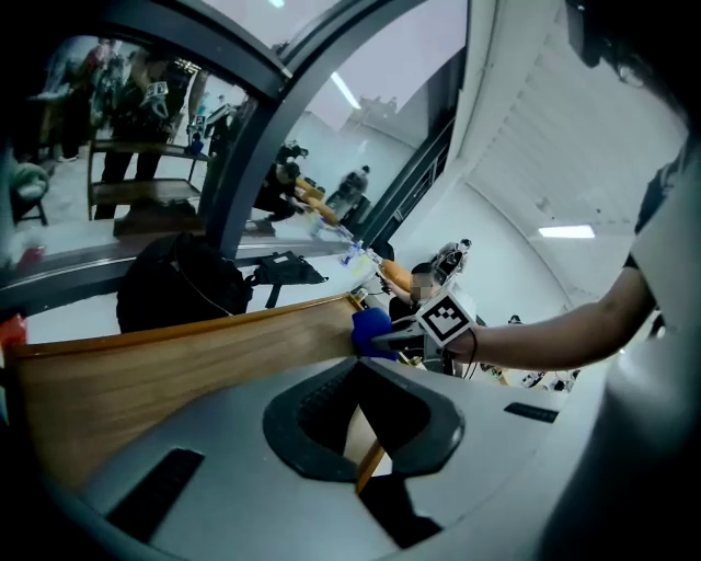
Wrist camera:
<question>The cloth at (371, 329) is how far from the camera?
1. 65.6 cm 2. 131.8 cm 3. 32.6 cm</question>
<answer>3</answer>
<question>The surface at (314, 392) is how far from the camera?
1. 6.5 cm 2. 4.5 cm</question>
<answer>1</answer>
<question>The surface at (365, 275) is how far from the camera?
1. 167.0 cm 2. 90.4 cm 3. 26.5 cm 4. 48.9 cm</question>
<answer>1</answer>
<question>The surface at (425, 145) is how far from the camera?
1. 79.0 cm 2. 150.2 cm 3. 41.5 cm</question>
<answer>2</answer>
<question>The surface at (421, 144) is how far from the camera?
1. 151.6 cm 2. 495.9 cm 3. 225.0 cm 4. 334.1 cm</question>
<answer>1</answer>
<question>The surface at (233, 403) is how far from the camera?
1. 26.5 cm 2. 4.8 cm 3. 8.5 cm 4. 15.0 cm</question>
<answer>2</answer>
